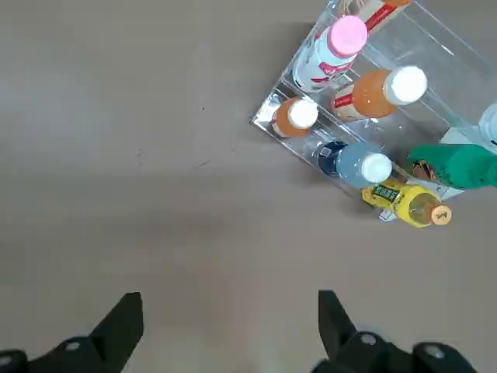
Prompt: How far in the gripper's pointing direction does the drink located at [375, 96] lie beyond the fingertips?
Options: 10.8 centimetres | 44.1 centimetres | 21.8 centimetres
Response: 21.8 centimetres

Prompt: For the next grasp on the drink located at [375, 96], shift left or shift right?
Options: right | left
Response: right

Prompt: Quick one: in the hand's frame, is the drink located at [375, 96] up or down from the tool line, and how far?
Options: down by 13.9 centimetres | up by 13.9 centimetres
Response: up by 13.9 centimetres

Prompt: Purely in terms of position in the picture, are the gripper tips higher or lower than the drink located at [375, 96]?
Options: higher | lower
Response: lower

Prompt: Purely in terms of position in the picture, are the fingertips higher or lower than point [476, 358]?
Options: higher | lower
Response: higher

